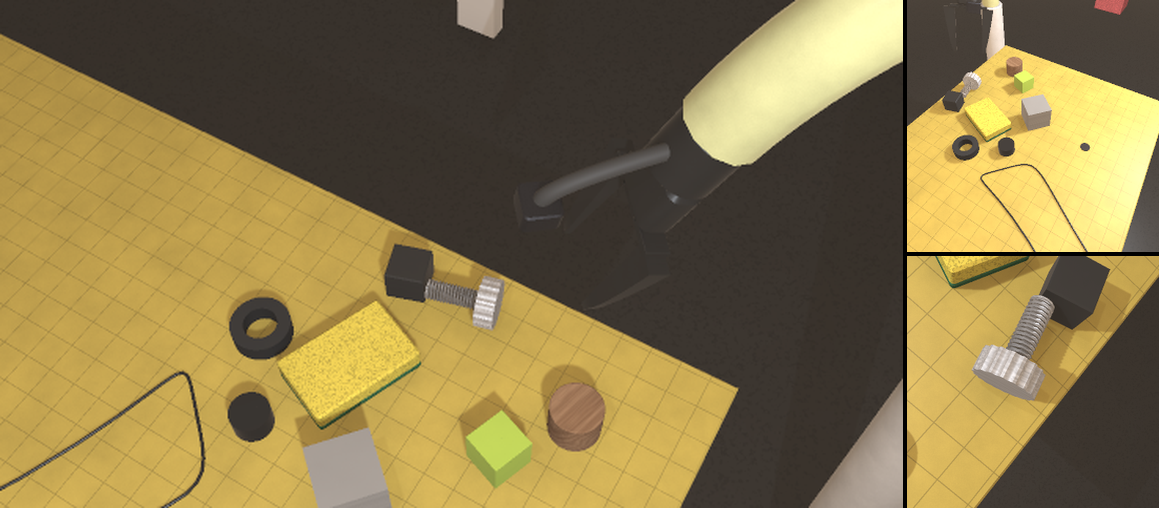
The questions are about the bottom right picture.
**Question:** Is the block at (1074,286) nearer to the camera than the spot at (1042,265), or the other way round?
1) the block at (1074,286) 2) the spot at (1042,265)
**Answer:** 1) the block at (1074,286)

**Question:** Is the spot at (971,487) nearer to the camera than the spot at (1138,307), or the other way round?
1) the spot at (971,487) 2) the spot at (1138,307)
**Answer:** 1) the spot at (971,487)

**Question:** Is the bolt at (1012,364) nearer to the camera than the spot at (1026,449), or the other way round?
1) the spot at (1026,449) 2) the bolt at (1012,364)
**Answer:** 2) the bolt at (1012,364)

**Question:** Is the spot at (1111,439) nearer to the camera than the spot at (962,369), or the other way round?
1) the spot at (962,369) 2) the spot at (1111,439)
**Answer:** 1) the spot at (962,369)

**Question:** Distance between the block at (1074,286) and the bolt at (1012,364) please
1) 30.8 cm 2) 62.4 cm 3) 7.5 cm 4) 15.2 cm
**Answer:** 3) 7.5 cm

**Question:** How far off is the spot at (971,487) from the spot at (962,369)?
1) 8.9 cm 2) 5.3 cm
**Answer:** 1) 8.9 cm

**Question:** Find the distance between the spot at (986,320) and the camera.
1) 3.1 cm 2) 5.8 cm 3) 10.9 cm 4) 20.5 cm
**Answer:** 4) 20.5 cm

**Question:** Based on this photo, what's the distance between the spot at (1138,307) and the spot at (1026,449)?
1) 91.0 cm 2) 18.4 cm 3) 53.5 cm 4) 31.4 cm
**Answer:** 1) 91.0 cm

